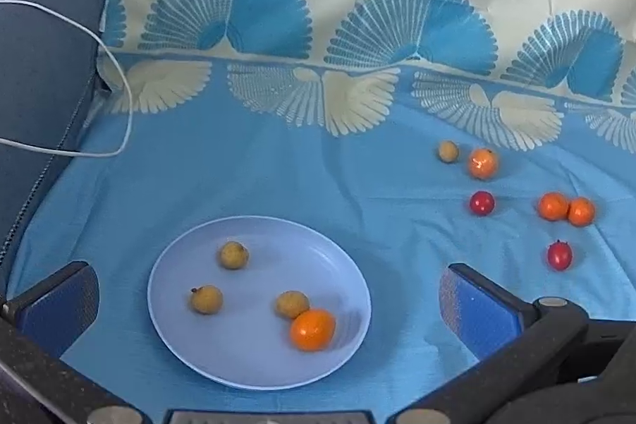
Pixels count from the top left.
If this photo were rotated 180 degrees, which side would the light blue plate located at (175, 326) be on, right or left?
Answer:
right
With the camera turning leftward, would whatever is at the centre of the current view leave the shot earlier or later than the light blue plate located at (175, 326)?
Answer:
earlier
